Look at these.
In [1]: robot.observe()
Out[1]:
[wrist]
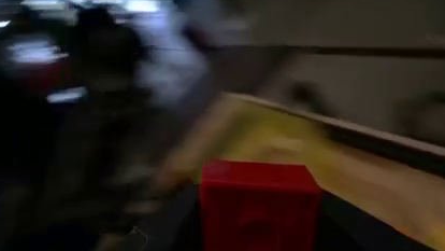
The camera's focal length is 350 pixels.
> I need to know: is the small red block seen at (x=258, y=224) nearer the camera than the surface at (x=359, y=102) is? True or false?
true
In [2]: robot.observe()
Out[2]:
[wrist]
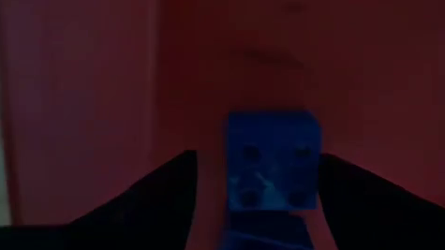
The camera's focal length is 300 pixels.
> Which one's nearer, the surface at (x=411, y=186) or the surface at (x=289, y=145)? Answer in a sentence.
In the comparison between the surface at (x=411, y=186) and the surface at (x=289, y=145), the closer to the camera is the surface at (x=289, y=145).
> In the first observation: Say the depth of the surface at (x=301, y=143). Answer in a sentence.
Relative to the camera, the surface at (x=301, y=143) sits at a depth of 61 cm.
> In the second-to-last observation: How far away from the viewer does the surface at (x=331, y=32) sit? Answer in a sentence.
Measured from the camera, the surface at (x=331, y=32) is 252 cm away.
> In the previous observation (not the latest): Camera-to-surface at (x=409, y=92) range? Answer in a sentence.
The camera is separated from the surface at (x=409, y=92) by 171 cm.
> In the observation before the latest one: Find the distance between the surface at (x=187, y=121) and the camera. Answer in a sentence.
The surface at (x=187, y=121) lies at roughly 295 cm from the camera.
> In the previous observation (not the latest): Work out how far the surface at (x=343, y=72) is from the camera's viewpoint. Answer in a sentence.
From the lens, the surface at (x=343, y=72) is about 215 cm away.
